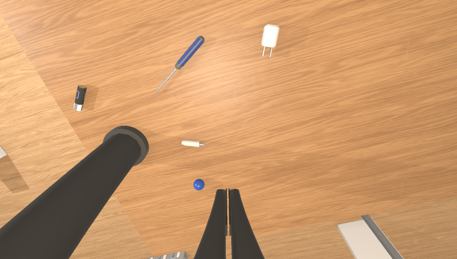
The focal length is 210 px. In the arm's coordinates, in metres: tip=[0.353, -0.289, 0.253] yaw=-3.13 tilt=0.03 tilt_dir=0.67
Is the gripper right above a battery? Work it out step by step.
Battery: at (80, 97)
Where the gripper would land: (229, 88)
Offset right in the image ≈ -0.287 m
Offset up in the image ≈ -0.014 m
Image right, in the arm's axes = (cos(yaw), sin(yaw)) = (cos(-3.13), sin(-3.13)) = (-1.000, -0.012)
Image up, in the arm's axes = (-sin(yaw), cos(yaw)) = (0.012, -1.000)
Move = offset right · image right + offset up · image up = -0.287 · (-1.000, -0.012) + (-0.014) · (0.012, -1.000) = (0.287, 0.017) m
Goal = tip + move = (0.353, -0.289) + (0.287, 0.017) = (0.640, -0.272) m
Length of the move = √(0.287² + 0.017²) = 0.288 m
Lined up (within 0.02 m)? 0.288 ≥ 0.02, so no
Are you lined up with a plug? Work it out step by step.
Plug: at (192, 143)
Where the gripper would land: (229, 88)
Offset right in the image ≈ -0.079 m
Offset up in the image ≈ -0.112 m
Image right, in the arm's axes = (cos(yaw), sin(yaw)) = (cos(-3.13), sin(-3.13)) = (-1.000, -0.012)
Image up, in the arm's axes = (-sin(yaw), cos(yaw)) = (0.012, -1.000)
Move = offset right · image right + offset up · image up = -0.079 · (-1.000, -0.012) + (-0.112) · (0.012, -1.000) = (0.078, 0.113) m
Goal = tip + move = (0.353, -0.289) + (0.078, 0.113) = (0.431, -0.176) m
Length of the move = √(0.078² + 0.113²) = 0.137 m
Lined up (within 0.02 m)? 0.137 ≥ 0.02, so no
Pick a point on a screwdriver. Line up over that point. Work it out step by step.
Screwdriver: at (185, 57)
Where the gripper would land: (229, 88)
Offset right in the image ≈ -0.077 m
Offset up in the image ≈ 0.059 m
Image right, in the arm's axes = (cos(yaw), sin(yaw)) = (cos(-3.13), sin(-3.13)) = (-1.000, -0.012)
Image up, in the arm's axes = (-sin(yaw), cos(yaw)) = (0.012, -1.000)
Move = offset right · image right + offset up · image up = -0.077 · (-1.000, -0.012) + 0.059 · (0.012, -1.000) = (0.078, -0.058) m
Goal = tip + move = (0.353, -0.289) + (0.078, -0.058) = (0.431, -0.347) m
Length of the move = √(0.078² + (-0.058)²) = 0.097 m
Lined up to begin with (within 0.02 m)? 0.097 ≥ 0.02, so no
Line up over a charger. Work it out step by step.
Charger: at (270, 36)
Where the gripper would land: (229, 88)
Offset right in the image ≈ 0.068 m
Offset up in the image ≈ 0.090 m
Image right, in the arm's axes = (cos(yaw), sin(yaw)) = (cos(-3.13), sin(-3.13)) = (-1.000, -0.012)
Image up, in the arm's axes = (-sin(yaw), cos(yaw)) = (0.012, -1.000)
Move = offset right · image right + offset up · image up = 0.068 · (-1.000, -0.012) + 0.090 · (0.012, -1.000) = (-0.067, -0.091) m
Goal = tip + move = (0.353, -0.289) + (-0.067, -0.091) = (0.286, -0.380) m
Length of the move = √((-0.067)² + (-0.091)²) = 0.113 m
Lined up to begin with (within 0.02 m)? 0.113 ≥ 0.02, so no
